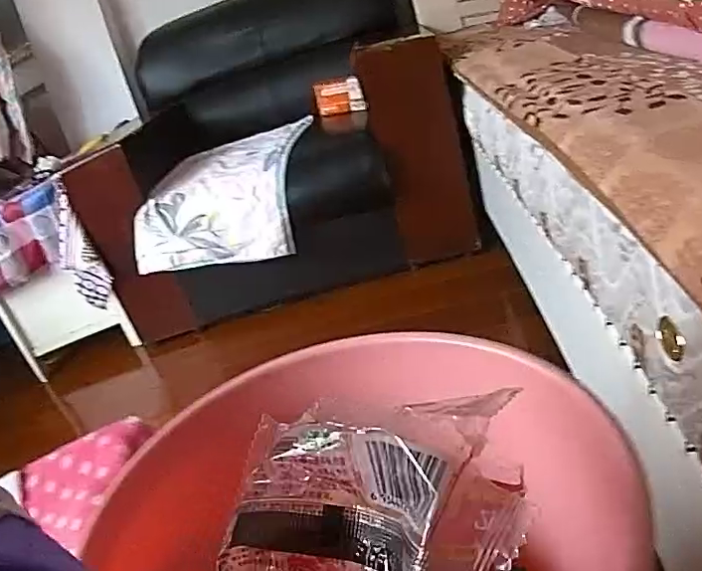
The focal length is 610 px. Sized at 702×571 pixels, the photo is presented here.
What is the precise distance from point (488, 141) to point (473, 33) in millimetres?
561

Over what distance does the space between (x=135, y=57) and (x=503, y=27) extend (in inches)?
47.62

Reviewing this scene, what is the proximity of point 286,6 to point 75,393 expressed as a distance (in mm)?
1258

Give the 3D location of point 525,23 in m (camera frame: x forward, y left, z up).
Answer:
(1.450, -0.412, 0.701)

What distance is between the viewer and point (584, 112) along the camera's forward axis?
645 mm

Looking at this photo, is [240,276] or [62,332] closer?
[240,276]

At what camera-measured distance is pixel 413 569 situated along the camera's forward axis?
0.363 feet

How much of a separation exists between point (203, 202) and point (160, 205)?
114 millimetres

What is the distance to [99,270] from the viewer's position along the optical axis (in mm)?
1466

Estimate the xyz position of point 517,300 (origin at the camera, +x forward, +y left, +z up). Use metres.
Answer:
(1.264, -0.349, -0.027)

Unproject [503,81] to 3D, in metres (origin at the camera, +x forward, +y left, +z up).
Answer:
(0.944, -0.232, 0.342)

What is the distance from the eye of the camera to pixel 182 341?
5.260 ft

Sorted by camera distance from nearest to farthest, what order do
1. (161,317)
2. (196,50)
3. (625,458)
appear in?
(625,458)
(161,317)
(196,50)

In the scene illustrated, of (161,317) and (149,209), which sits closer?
(149,209)

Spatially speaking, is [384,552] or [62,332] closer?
[384,552]

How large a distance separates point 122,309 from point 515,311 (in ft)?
3.259

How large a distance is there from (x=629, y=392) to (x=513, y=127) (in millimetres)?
460

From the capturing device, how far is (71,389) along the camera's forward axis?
163.0 cm

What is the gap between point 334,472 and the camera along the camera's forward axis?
0.140 meters

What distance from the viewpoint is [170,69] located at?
178.7cm

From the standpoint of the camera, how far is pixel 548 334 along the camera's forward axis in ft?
3.725

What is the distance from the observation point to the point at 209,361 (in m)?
1.471

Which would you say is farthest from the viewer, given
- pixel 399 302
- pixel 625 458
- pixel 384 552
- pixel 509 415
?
pixel 399 302
